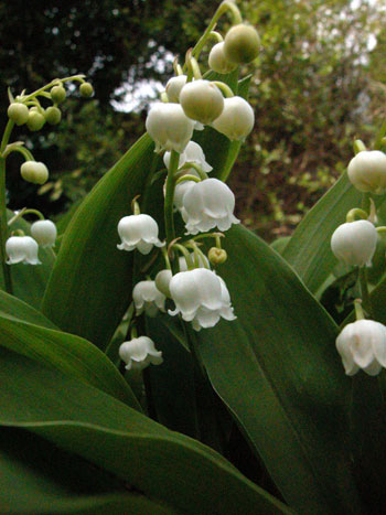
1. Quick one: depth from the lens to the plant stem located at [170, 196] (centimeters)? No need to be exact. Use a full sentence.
From where the picture was taken, the plant stem located at [170, 196] is about 10 cm away.
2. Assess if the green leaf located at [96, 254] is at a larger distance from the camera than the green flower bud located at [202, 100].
Yes
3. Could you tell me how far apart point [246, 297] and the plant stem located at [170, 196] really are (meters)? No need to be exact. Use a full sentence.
Measured in 3D, the distance from point [246, 297] to the plant stem located at [170, 196] is 0.02 m.
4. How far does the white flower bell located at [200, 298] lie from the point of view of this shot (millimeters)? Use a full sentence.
The white flower bell located at [200, 298] has a depth from the camera of 101 mm.
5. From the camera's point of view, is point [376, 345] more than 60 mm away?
Yes
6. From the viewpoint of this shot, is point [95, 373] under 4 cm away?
No
